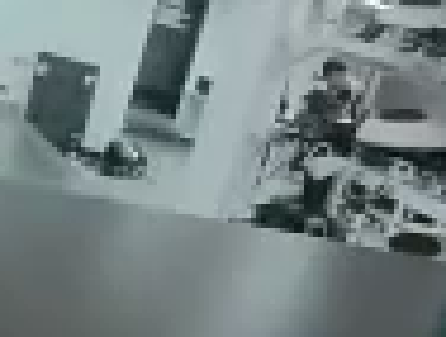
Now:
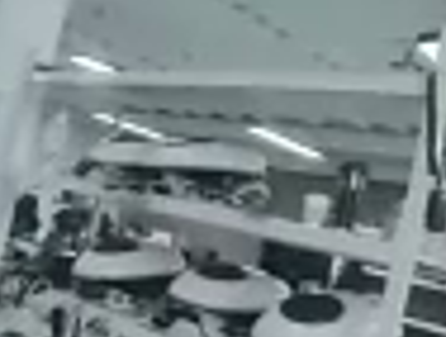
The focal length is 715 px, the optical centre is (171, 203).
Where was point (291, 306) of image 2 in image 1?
out of view
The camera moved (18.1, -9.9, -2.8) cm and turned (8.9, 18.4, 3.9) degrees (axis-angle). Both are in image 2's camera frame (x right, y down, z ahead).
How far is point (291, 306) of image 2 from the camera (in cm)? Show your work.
Match in image 1: out of view, so can't triangulate
Depth by eye ≈ 191.9 cm
